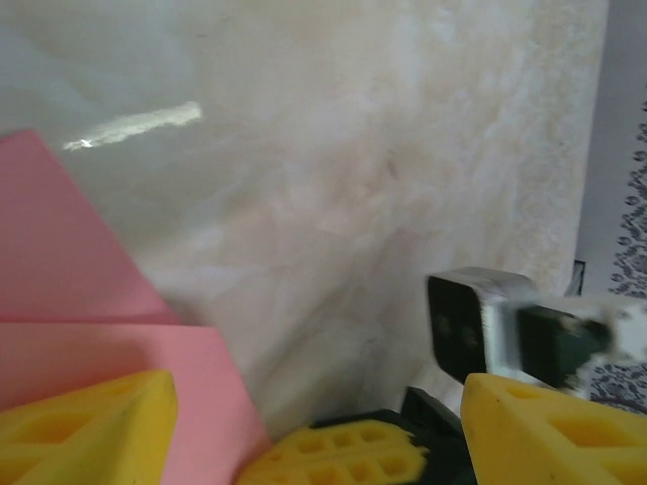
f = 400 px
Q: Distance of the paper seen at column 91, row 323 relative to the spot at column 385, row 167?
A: Straight line: 121 millimetres.
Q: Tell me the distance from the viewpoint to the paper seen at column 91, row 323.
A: That's 91 millimetres.
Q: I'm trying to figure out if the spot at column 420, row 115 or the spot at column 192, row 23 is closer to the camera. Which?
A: The spot at column 192, row 23, by the look of it.
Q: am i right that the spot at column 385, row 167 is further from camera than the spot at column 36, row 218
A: yep
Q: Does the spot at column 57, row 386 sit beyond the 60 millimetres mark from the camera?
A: yep
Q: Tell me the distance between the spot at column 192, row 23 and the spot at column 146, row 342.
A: I get 80 millimetres.
